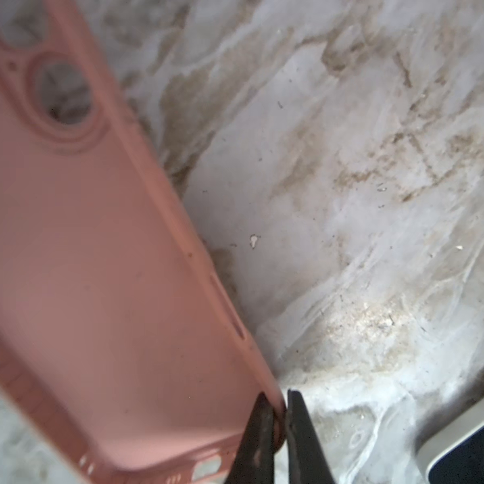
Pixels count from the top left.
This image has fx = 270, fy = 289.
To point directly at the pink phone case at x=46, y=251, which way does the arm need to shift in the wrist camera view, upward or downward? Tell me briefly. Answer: Looks like up.
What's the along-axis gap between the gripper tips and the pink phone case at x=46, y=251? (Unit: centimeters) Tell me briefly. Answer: The pink phone case at x=46, y=251: 1.8 centimeters.
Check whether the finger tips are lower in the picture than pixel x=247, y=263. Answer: Yes.
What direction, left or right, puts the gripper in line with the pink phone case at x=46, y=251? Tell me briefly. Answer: The pink phone case at x=46, y=251? left.
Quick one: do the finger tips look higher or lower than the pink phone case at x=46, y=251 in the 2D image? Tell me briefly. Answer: In the 2D image, the finger tips appear lower than the pink phone case at x=46, y=251.
